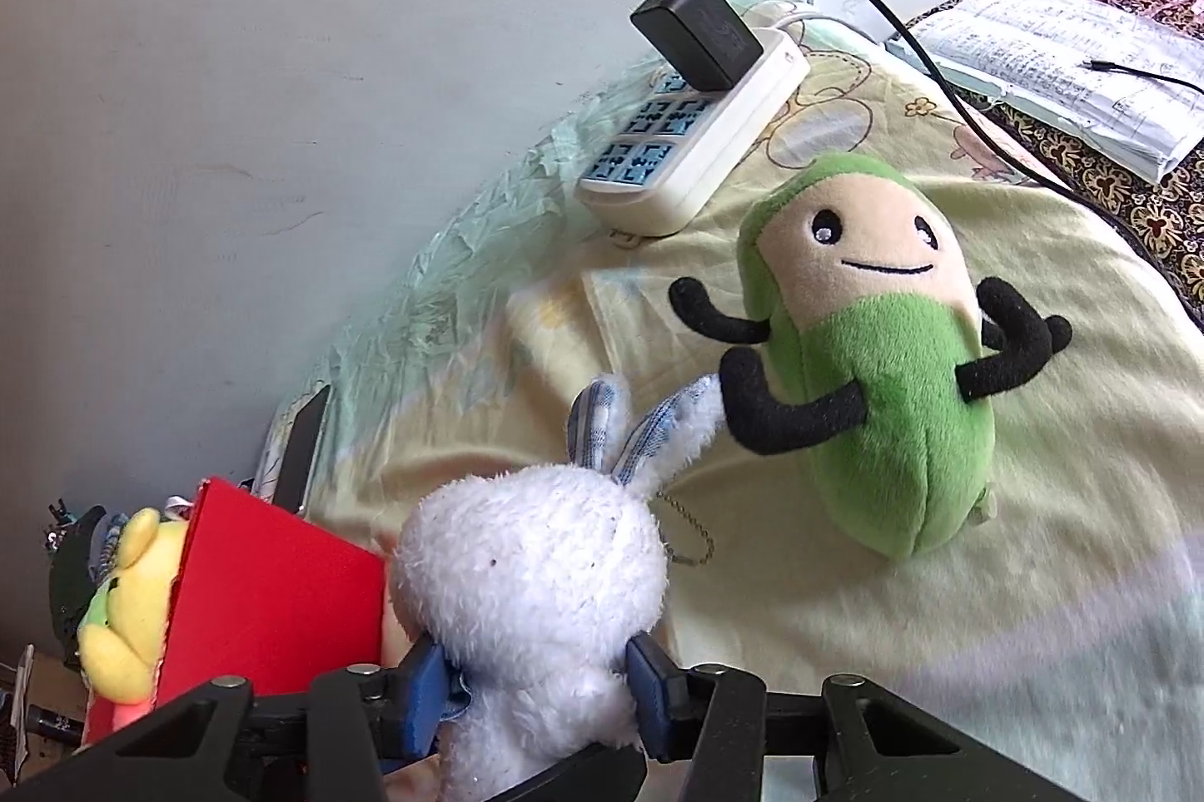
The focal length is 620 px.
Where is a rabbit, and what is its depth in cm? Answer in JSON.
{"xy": [539, 566], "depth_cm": 12.1}
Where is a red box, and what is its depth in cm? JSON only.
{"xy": [271, 580], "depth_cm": 31.7}
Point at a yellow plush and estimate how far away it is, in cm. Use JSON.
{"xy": [130, 606], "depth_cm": 26.2}
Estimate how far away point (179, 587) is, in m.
0.27
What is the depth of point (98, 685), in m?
0.24
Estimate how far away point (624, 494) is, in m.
0.14
